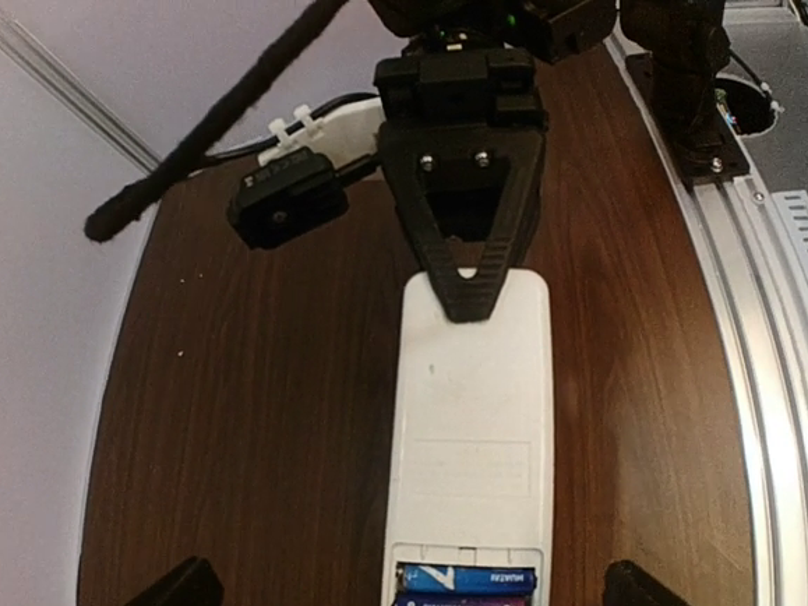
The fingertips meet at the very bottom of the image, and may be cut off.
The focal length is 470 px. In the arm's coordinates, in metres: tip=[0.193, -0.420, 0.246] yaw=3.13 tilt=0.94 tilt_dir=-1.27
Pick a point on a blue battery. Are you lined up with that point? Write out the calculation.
Blue battery: at (462, 580)
Spot straight below the gripper: (469, 583)
Gap right in the picture ≈ -0.002 m
Gap up in the picture ≈ 0.002 m
Picture right, in the arm's axes = (cos(yaw), sin(yaw)) = (cos(3.13), sin(3.13)) = (-1.000, 0.012)
Picture up, in the arm's axes = (-sin(yaw), cos(yaw)) = (-0.012, -1.000)
Move = gap right × picture right + gap up × picture up = -0.002 × (-1.000, 0.012) + 0.002 × (-0.012, -1.000) = (0.002, -0.002) m
Goal = tip + move = (0.193, -0.420) + (0.002, -0.002) = (0.195, -0.422) m
Distance to move = √(0.002² + (-0.002)²) = 0.003 m
Lined up (within 0.02 m)? 0.003 < 0.02, so yes
